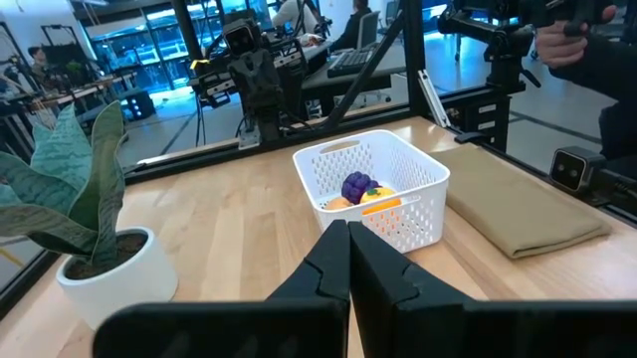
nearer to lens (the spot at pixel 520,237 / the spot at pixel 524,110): The spot at pixel 520,237.
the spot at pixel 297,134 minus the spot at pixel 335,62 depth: -43 centimetres.
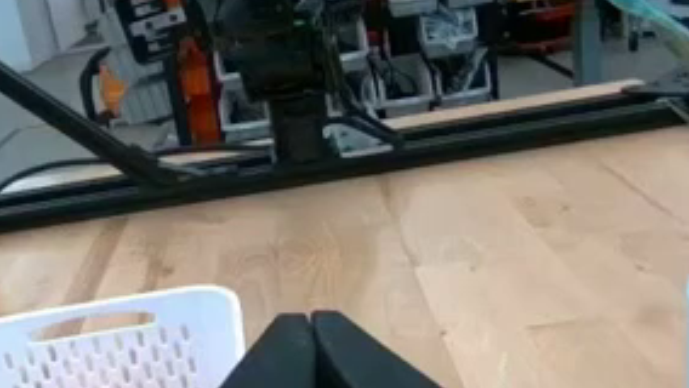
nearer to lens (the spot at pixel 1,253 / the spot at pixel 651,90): The spot at pixel 1,253.
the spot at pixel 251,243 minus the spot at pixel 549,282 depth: 11 centimetres.
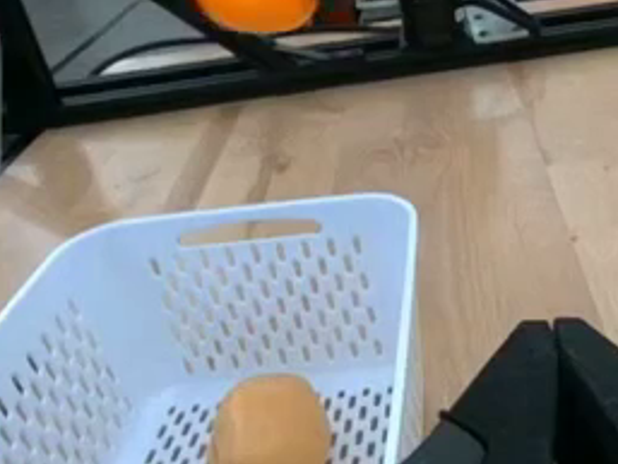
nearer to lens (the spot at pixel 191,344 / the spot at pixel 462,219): The spot at pixel 191,344.
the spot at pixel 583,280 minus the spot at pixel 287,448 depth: 8 centimetres.
